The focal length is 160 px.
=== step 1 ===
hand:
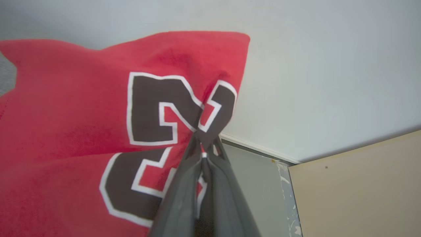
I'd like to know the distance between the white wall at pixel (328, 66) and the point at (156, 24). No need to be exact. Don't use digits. Forty-two centimetres.
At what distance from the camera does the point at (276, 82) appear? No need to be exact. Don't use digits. Forty-four centimetres.
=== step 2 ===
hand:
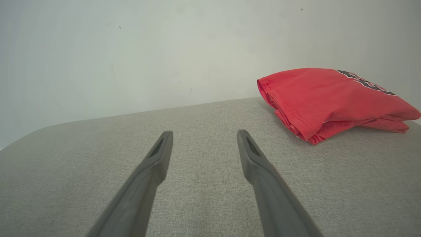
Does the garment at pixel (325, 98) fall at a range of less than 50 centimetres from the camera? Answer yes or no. Yes.
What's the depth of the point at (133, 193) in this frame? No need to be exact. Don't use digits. Six centimetres.
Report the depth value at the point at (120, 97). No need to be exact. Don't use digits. Sixty-five centimetres.
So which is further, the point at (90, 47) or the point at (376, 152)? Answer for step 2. The point at (90, 47).
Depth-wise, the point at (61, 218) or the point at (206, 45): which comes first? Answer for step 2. The point at (61, 218).
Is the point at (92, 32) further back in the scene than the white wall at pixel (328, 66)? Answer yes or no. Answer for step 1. No.
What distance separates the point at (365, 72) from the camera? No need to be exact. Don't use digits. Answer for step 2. Fifty-six centimetres.
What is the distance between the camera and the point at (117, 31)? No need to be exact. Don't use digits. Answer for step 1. Thirty-four centimetres.
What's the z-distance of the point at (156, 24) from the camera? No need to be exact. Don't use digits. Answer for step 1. Thirty-four centimetres.
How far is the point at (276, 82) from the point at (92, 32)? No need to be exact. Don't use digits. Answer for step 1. Forty-six centimetres.
